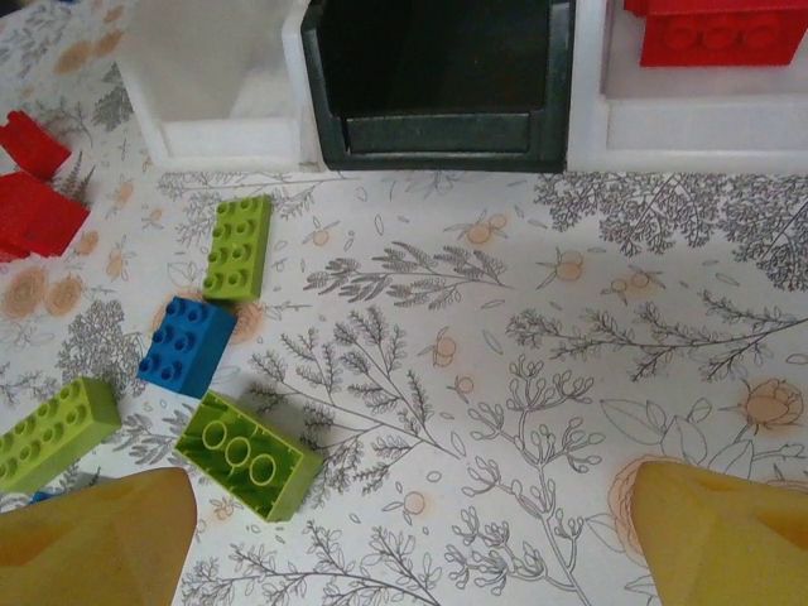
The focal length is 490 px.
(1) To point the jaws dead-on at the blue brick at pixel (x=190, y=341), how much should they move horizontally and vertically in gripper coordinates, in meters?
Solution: 0.112 to the left, 0.053 down
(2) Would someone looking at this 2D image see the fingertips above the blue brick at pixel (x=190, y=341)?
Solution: no
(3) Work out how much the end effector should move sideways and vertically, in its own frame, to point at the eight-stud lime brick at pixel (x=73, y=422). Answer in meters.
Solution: 0.174 to the left, 0.092 down
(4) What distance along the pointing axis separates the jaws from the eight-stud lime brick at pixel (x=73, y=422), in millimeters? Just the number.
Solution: 136
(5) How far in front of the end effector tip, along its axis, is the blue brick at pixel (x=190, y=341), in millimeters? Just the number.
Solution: 151
